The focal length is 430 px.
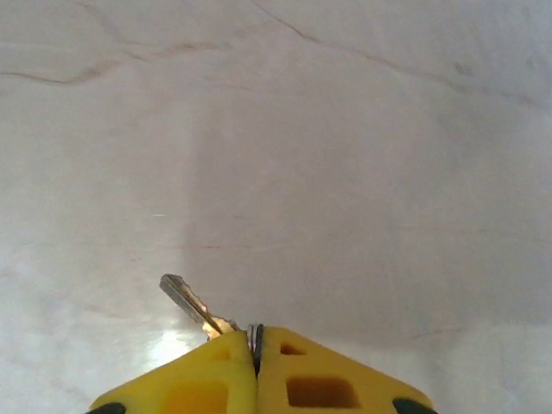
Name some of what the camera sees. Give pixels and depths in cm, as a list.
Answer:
- pale table (364,95): 9.9 cm
- key (187,302): 10.9 cm

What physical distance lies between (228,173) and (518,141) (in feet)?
0.22

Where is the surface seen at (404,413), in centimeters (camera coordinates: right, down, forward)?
(1.8, 2.9, 6.1)

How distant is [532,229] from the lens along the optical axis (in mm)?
104

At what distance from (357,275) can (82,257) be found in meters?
0.07

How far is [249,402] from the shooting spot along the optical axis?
0.06 metres

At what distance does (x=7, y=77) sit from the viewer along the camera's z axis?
99 millimetres

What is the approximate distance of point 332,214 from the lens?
0.10 metres

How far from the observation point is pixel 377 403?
6.3cm

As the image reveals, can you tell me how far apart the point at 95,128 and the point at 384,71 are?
7.0 centimetres

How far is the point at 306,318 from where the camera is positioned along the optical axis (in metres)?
0.11

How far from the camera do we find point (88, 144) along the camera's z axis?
10.2 centimetres

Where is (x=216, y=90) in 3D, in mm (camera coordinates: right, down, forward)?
(-14, -27, 99)

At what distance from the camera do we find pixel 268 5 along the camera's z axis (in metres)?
0.10

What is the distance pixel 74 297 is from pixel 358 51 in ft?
0.31
